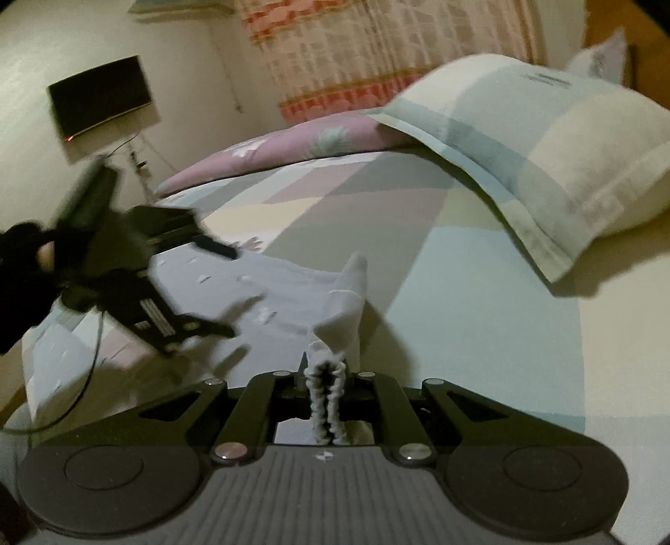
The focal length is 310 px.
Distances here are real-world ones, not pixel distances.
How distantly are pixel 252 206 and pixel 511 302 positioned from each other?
589 millimetres

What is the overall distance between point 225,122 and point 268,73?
627mm

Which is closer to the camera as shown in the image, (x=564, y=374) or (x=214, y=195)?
(x=564, y=374)

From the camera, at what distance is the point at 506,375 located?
0.18m

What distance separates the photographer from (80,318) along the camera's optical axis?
1.674 feet

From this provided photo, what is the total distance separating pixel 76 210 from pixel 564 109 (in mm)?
472

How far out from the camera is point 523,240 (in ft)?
0.85

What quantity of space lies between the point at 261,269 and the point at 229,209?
392mm

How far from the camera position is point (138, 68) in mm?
1497

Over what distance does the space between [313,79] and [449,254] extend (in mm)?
2559

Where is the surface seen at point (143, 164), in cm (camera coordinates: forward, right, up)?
(182.5, -130.0, 87.5)

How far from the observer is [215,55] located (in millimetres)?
2126

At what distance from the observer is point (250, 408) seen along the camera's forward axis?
7.6 centimetres

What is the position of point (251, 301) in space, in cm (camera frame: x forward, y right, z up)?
(36.1, -8.8, -1.5)

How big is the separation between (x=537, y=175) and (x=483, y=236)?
4.01 inches

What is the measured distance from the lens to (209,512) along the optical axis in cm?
3.6

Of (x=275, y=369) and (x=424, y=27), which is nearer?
(x=275, y=369)

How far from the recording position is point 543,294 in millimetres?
229

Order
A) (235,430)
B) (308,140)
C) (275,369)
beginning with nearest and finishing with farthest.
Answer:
1. (235,430)
2. (275,369)
3. (308,140)

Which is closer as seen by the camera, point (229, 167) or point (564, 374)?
point (564, 374)

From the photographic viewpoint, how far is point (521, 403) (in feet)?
0.53

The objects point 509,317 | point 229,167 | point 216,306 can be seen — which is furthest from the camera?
point 229,167

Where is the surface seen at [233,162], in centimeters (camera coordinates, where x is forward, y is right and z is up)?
(109.0, -35.4, 47.7)
